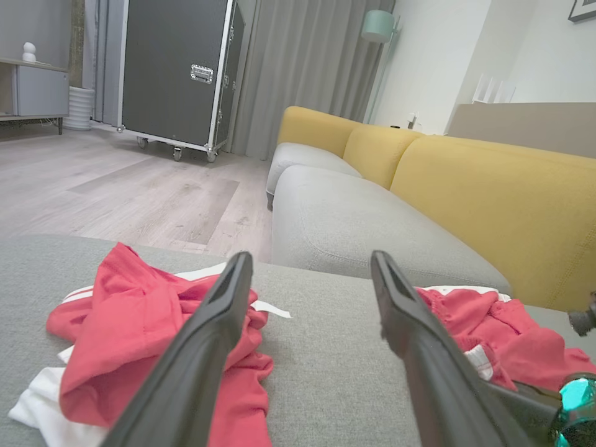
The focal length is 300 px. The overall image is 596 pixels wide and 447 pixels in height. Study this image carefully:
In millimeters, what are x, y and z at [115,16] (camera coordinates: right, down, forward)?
(-1723, -1964, 2937)

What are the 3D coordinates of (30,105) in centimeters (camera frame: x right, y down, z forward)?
(-176.7, -78.0, 203.5)

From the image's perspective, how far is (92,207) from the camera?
134.1cm

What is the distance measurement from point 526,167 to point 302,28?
123.07 inches

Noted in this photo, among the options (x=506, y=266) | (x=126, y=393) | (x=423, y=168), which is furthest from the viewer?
(x=423, y=168)

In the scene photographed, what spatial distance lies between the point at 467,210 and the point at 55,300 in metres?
1.103

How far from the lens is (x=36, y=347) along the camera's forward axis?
0.227 m

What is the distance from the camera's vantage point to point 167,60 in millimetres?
2270

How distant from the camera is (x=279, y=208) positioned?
114.8 cm

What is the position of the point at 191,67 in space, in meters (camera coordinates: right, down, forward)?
(-0.782, -1.147, 2.301)

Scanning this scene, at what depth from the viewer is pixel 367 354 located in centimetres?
28.5

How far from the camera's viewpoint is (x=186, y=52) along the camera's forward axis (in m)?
2.264

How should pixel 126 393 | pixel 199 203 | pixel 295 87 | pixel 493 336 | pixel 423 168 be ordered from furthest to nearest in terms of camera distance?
pixel 295 87, pixel 199 203, pixel 423 168, pixel 493 336, pixel 126 393

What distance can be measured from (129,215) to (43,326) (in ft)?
4.064

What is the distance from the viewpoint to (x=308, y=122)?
2.754 m

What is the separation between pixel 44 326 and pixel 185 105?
2.439 m

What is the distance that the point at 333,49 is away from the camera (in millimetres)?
3343

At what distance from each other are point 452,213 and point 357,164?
128.7 cm

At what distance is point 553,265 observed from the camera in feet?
2.262

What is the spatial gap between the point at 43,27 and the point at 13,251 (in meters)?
3.115

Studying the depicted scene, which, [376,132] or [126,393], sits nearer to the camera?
[126,393]

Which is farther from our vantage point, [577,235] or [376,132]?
[376,132]

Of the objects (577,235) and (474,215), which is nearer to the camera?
(577,235)
